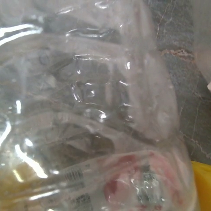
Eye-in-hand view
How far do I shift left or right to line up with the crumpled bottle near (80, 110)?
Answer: 18 mm to the left
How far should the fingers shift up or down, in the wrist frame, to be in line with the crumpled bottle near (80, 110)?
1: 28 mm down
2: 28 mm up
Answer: 2
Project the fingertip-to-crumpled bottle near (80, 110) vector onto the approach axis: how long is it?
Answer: 15 mm
